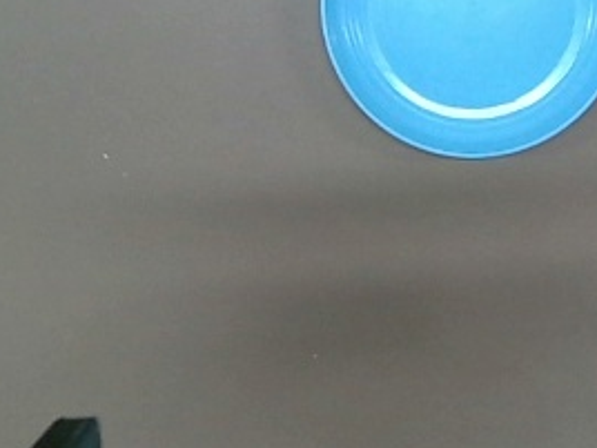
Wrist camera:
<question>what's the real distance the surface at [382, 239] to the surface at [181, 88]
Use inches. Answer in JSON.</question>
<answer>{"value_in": 6.8}</answer>
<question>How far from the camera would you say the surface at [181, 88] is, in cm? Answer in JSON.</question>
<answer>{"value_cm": 59.8}</answer>
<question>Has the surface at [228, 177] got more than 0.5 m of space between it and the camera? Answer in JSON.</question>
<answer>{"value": true}</answer>
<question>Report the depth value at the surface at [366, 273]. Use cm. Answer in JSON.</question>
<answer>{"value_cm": 61.4}</answer>
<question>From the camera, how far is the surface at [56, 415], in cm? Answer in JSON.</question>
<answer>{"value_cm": 67.3}</answer>
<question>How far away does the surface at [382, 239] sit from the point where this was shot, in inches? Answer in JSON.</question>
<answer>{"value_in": 23.9}</answer>
